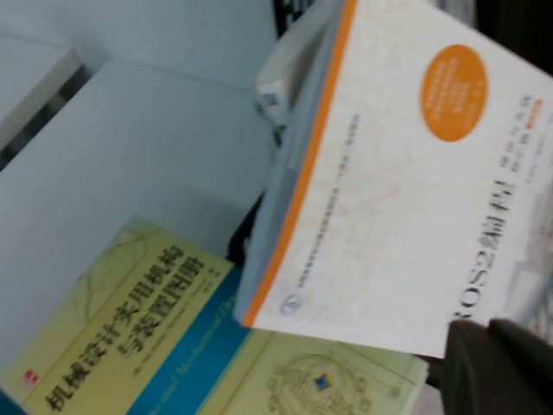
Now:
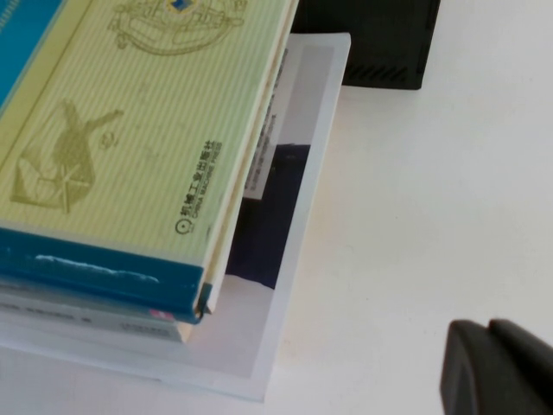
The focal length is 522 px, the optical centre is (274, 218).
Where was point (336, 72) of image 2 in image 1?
out of view
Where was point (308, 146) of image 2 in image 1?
out of view
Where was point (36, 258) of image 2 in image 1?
out of view
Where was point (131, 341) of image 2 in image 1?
out of view
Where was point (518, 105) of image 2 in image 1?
out of view
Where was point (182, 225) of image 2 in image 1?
out of view
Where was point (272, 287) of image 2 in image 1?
out of view
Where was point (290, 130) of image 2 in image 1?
out of view
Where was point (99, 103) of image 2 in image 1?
out of view
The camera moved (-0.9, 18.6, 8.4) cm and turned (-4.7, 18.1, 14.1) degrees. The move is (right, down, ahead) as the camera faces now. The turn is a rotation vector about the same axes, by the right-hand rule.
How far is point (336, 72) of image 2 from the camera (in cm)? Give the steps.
Match in image 1: out of view, so can't triangulate
Depth by eye ≈ 30.9 cm
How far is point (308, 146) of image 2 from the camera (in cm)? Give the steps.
Match in image 1: out of view, so can't triangulate
Depth by eye ≈ 28.8 cm
